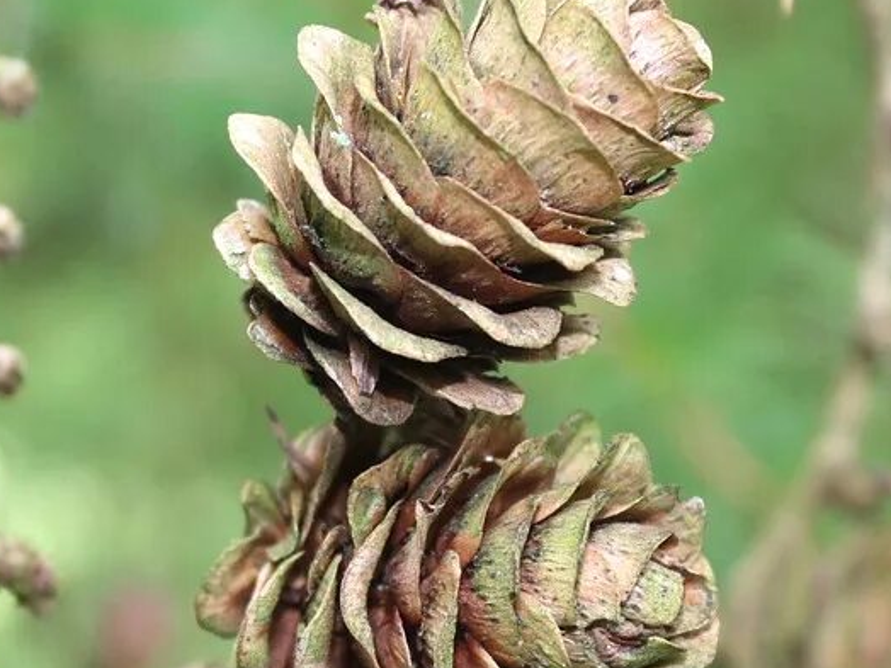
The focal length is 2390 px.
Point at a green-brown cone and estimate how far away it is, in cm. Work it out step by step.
Pixel: (463, 599)
Edges: (198, 612), (711, 585)
Span in pixels = √((711 − 198)² + (612 − 585)²) = 514 px
True span ≈ 2.7 cm
Depth = focal length × true span / span in pixels = 2390 × 2.7 / 514 = 12.6 cm
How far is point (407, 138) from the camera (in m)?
0.118
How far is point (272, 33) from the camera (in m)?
0.255
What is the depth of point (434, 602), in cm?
12.2
